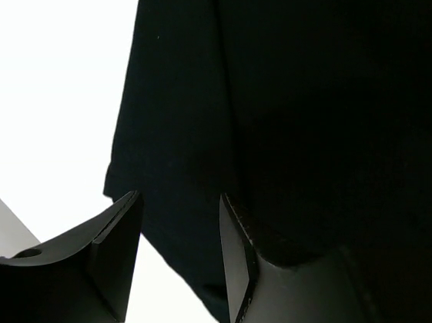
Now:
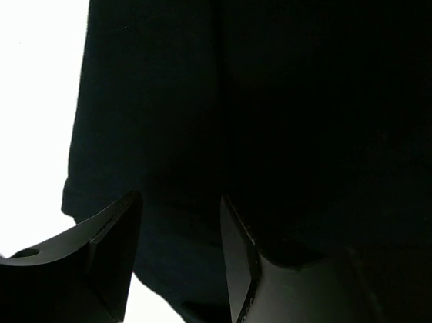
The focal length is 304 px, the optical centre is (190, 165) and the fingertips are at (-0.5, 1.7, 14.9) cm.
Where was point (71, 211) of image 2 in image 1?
[110, 192]
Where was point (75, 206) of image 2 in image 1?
[114, 188]
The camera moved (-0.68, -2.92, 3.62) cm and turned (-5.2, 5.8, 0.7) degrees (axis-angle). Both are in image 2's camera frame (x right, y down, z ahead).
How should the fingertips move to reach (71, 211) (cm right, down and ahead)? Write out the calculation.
In image 1: (110, 192)
Lens distortion: small
With the camera's turn undone = (110, 192) rotated by (5.2, -5.8, -0.7) degrees = (77, 166)
Disparity in y = 166 − 211 = -45 px
Pixels from centre = 166 − 165 = 1 px
Depth = (focal length × move down − pixels from centre × move ahead) / disparity = (304 × (-2.92) − 1 × 3.62) / (-45) = (-887.68 − 3.62) / (-45) = -891.3 / (-45) = 19.8 cm
Right of the camera = (x − centre x) × depth / focal length = (71 − 190) × 19.8 / 304 = -7.8 cm
Down from the camera = (y − centre y) × depth / focal length = (211 − 165) × 19.8 / 304 = 3.0 cm
From the fingertips = (right, down, depth) − fingertips = (-7.8, 3.0, 19.8) − (-0.5, 1.7, 14.9) = (-7.3, 1.3, 4.9) cm
Between the fingers? no
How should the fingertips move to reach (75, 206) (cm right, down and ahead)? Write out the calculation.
In image 1: (114, 188)
Lens distortion: small
With the camera's turn undone = (114, 188) rotated by (5.2, -5.8, -0.7) degrees = (81, 162)
Disparity in y = 162 − 206 = -44 px
Pixels from centre = 162 − 165 = -3 px
Depth = (focal length × move down − pixels from centre × move ahead) / disparity = (304 × (-2.92) − (-3) × 3.62) / (-44) = (-887.68 − (-10.86)) / (-44) = -876.82 / (-44) = 19.9 cm
Right of the camera = (x − centre x) × depth / focal length = (75 − 190) × 19.9 / 304 = -7.5 cm
Down from the camera = (y − centre y) × depth / focal length = (206 − 165) × 19.9 / 304 = 2.7 cm
From the fingertips = (right, down, depth) − fingertips = (-7.5, 2.7, 19.9) − (-0.5, 1.7, 14.9) = (-7.0, 1.0, 5.0) cm
Between the fingers? no
